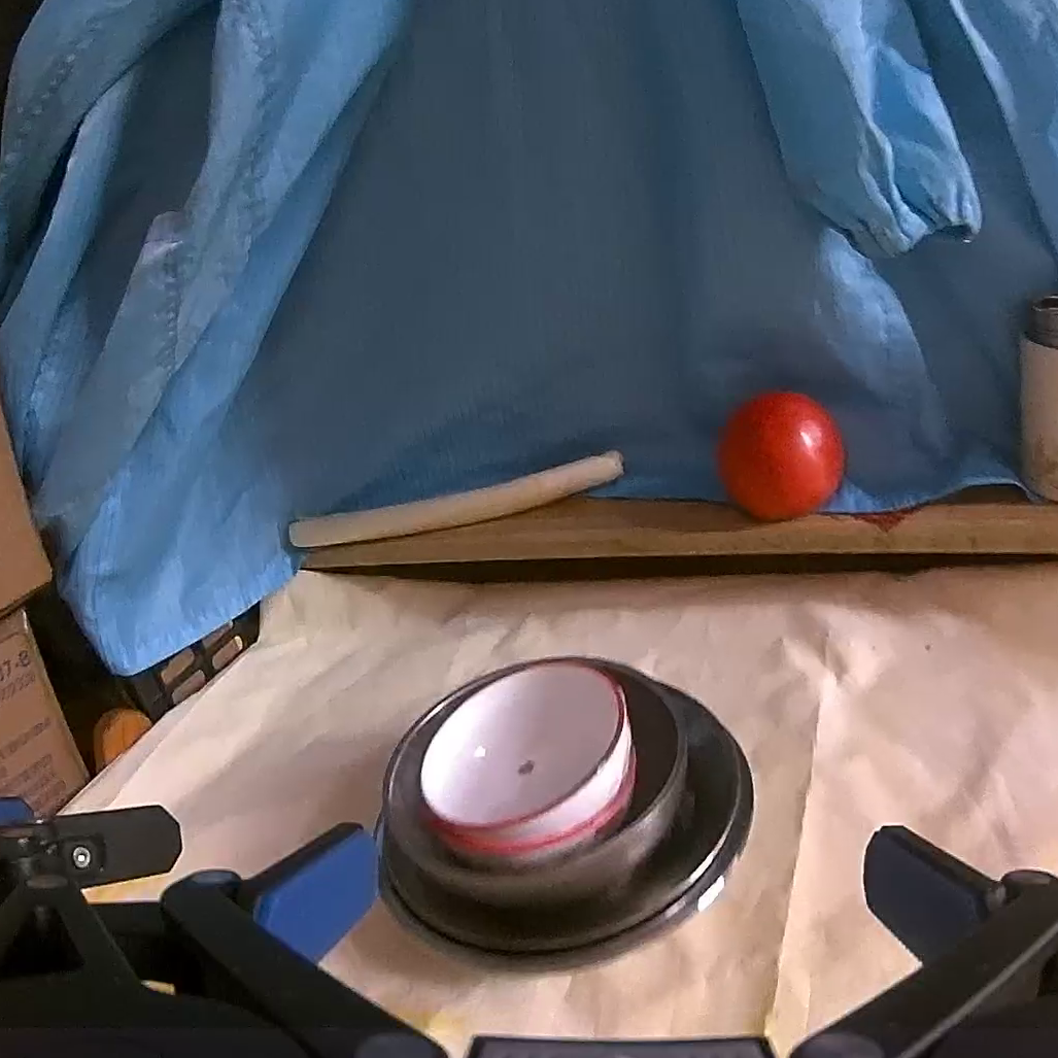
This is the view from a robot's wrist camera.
[INFO] the red tomato width across: 2.7in.
